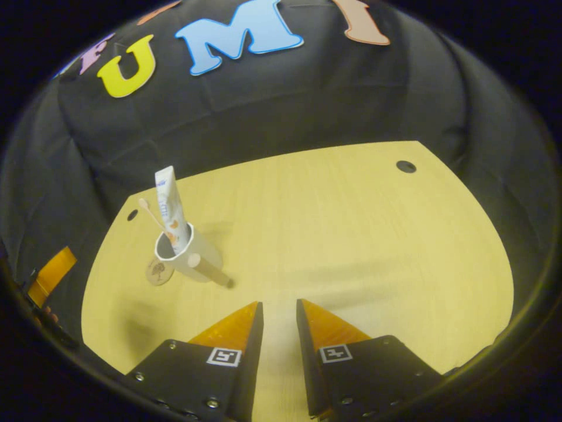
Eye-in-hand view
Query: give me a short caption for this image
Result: An open gripper faces a pale table with toothpaste and a toothbrush in a white cup.
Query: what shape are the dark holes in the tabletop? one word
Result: Round
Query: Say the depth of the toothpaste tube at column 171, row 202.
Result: 21.9 centimetres
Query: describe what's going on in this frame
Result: A two-jaw gripper with orange and black fingers is open over a pale wooden table. On the left of the table is a white cup holding a toothpaste tube and a toothbrush, with a small round coaster-like disc beside it. Black fabric hangs behind the table with large colourful letters on it.
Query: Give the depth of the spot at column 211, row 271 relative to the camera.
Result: 22.4 centimetres
